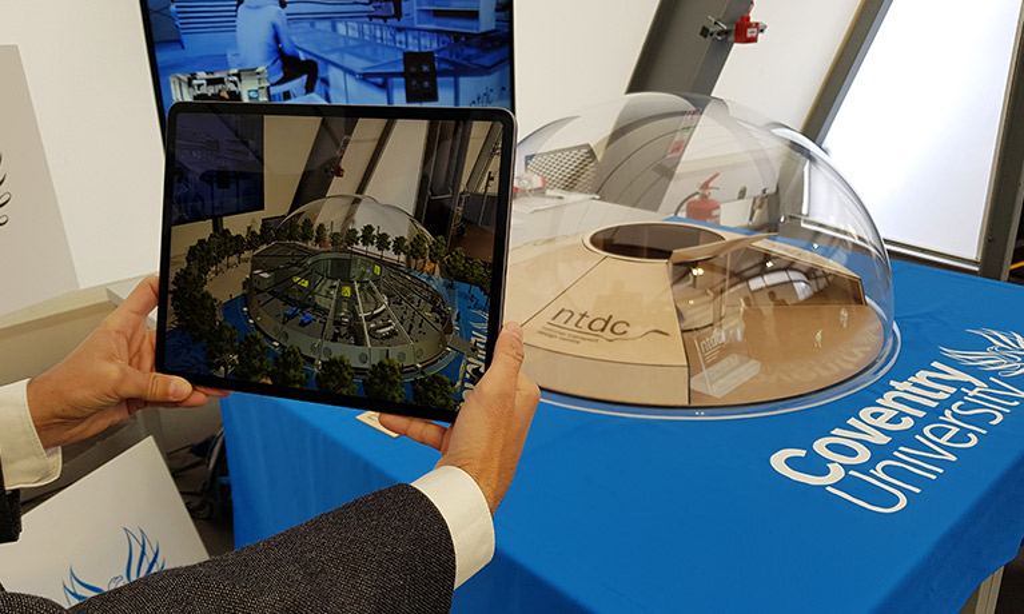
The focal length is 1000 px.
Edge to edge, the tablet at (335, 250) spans 262 millimeters.
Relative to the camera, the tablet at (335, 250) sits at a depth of 887 millimeters.
